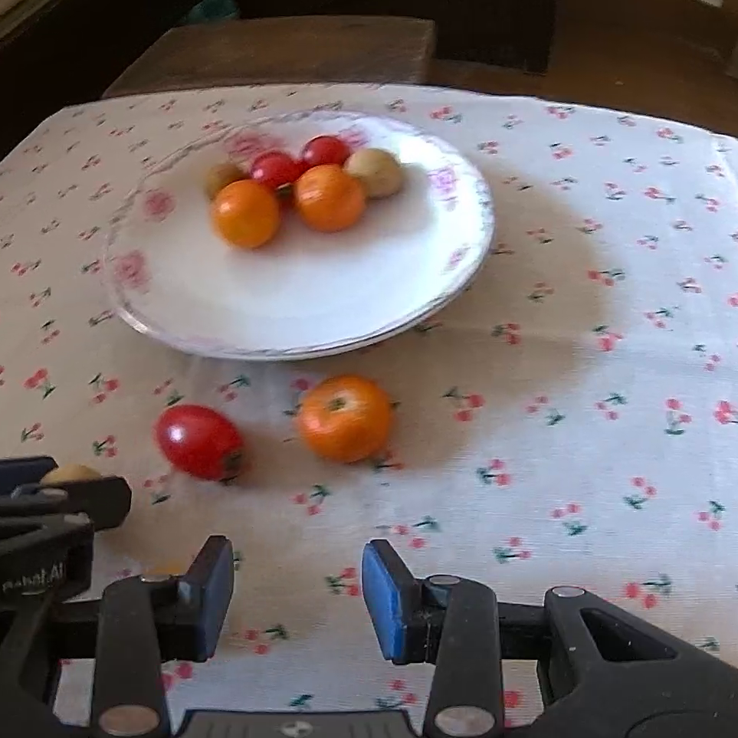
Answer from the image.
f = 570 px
Input: Measure how far the cherry-print cloth located at (x=633, y=410) and the white flowered plate located at (x=309, y=293) are from each other. Use meters. A rough figure will do.
Output: Approximately 0.15 m
Input: Set the gripper width for the orange located at (x=343, y=421): how wide is it (meters)? A rough figure will do.
Output: Approximately 0.03 m
Input: Can the hand, opened 0.048 m, get around the red tomato located at (x=195, y=437)?
Output: Yes
Input: Checking: how far is the red tomato located at (x=195, y=437) from my camera right now (meters)? A rough figure will do.
Output: Approximately 0.21 m
Input: Which is nearer in depth, the orange located at (x=343, y=421) or the white flowered plate?
Output: The orange
Input: Please give distance of the orange located at (x=343, y=421) from the red tomato located at (x=195, y=437). Use meters. A rough figure will do.
Output: Approximately 0.06 m
